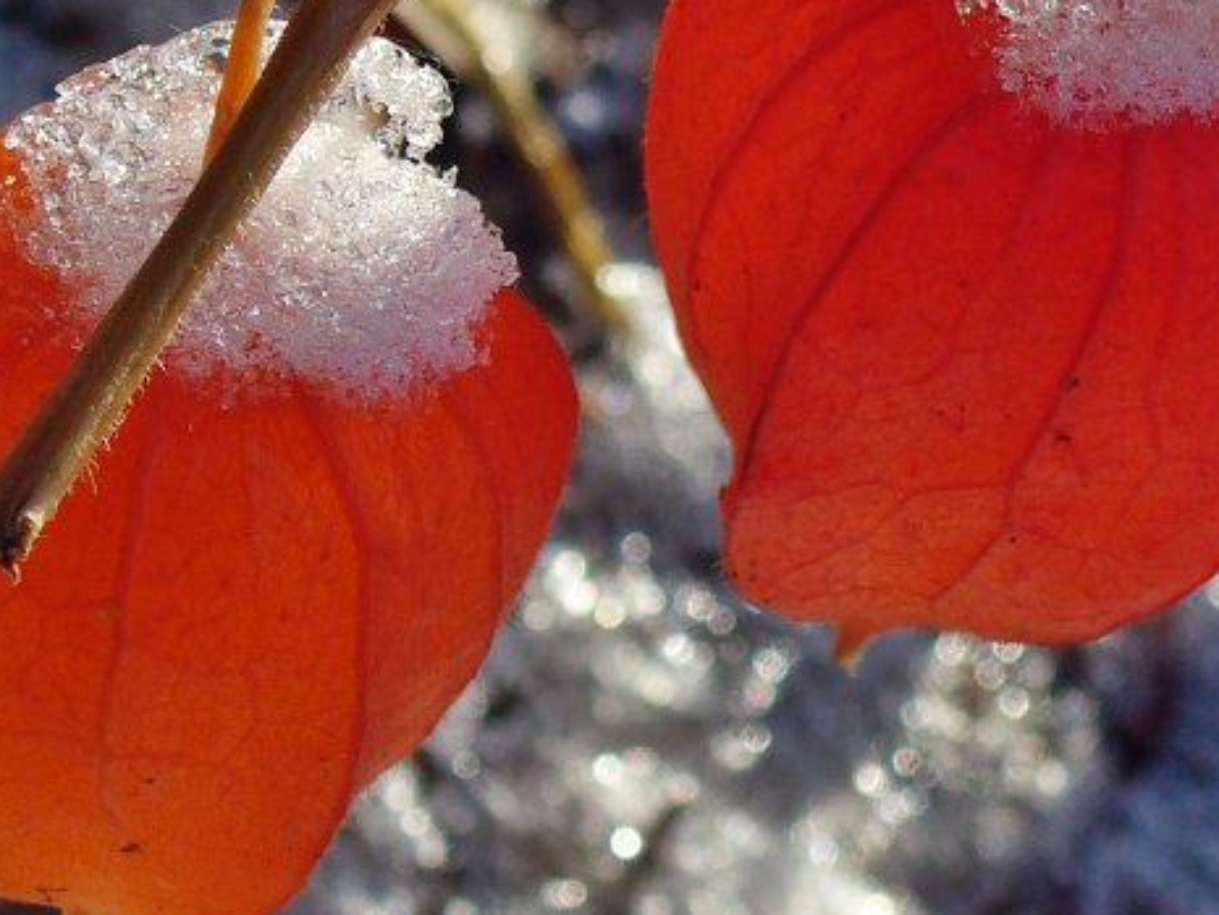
The snow patch at [302, 250] is at a depth of 0.201 m.
Looking through the camera, the blurred physalis lantern at [197, 504] is about 0.195 m away.
The camera sees the surface at [310, 460] at a depth of 0.198 m.
Looking through the camera, the surface at [258, 441] is about 0.197 m away.
